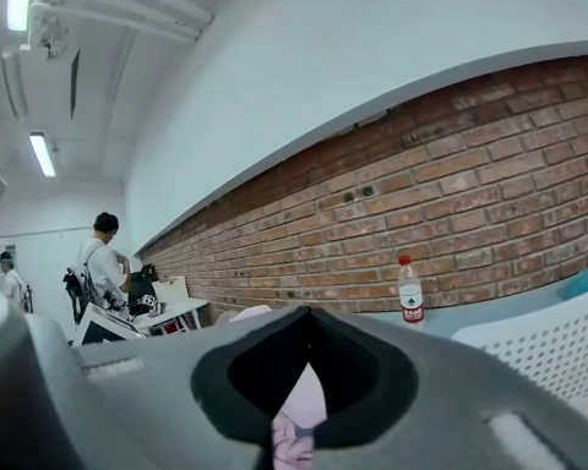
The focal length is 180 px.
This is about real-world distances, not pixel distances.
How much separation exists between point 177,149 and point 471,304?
1.79 meters

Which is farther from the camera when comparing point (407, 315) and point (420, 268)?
point (420, 268)

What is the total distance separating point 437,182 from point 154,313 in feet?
5.97

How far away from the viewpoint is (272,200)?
0.84 metres

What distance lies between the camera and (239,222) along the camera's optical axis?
1.01 metres

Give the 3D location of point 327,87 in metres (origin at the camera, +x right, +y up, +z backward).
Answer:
(0.099, 0.453, -0.463)

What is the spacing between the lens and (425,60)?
286mm

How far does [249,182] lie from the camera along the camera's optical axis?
3.009 feet

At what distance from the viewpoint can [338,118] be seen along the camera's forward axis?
1.561ft

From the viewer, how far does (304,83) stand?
50.5 centimetres

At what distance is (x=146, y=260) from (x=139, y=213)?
42.84 inches

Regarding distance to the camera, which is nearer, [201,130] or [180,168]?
[201,130]

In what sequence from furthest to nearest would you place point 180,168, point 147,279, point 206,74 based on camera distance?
point 147,279 > point 180,168 > point 206,74

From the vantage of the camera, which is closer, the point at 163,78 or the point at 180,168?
the point at 180,168

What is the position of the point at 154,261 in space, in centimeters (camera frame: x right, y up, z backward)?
(-202.6, -41.6, -239.6)

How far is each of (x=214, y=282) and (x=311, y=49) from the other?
56.53 inches

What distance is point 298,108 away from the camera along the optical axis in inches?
21.09

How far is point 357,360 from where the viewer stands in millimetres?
69

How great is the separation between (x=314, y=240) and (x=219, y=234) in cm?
68.9

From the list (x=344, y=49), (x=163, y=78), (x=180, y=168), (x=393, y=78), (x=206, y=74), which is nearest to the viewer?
(x=393, y=78)

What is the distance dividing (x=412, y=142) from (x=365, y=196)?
0.765 ft

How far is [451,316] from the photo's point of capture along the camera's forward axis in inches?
17.19

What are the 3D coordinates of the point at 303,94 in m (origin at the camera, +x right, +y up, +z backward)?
(0.025, 0.464, -0.516)
